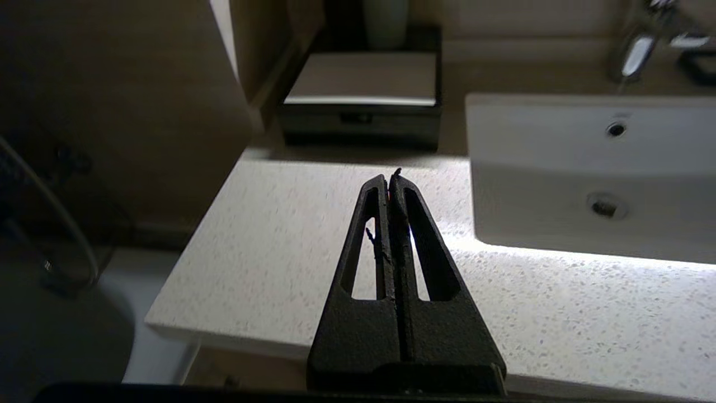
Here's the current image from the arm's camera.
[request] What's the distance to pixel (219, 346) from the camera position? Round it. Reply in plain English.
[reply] Somewhere near 14 inches.
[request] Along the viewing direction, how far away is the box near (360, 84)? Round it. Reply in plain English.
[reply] 20 inches, roughly.
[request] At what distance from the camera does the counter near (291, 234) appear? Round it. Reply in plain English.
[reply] The depth is 16 inches.
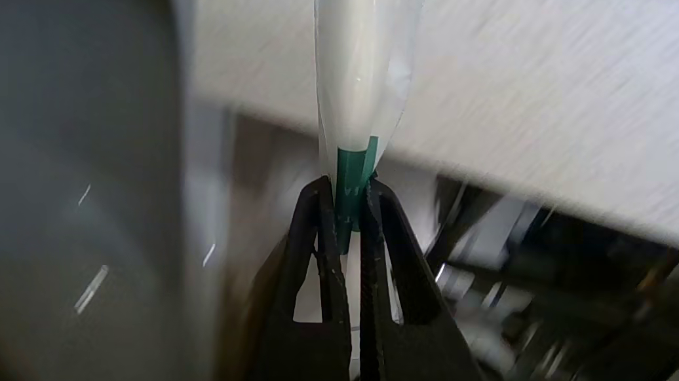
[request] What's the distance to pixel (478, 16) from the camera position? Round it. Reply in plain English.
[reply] Somewhere near 10 inches.
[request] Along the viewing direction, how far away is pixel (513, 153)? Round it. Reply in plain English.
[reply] 11 inches, roughly.
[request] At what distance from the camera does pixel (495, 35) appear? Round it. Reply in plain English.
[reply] The depth is 10 inches.
